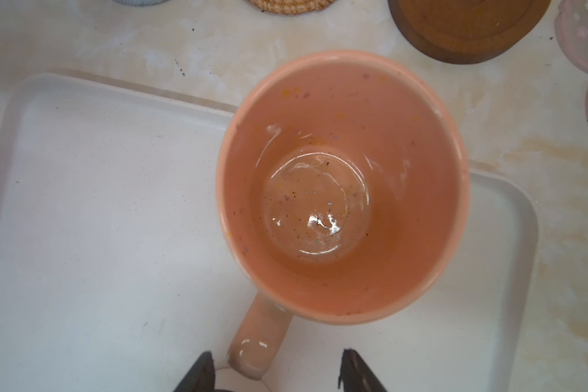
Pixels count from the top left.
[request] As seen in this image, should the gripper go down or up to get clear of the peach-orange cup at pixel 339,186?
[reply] down
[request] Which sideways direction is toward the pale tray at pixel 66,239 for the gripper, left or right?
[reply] left
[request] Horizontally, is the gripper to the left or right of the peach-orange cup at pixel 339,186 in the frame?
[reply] left
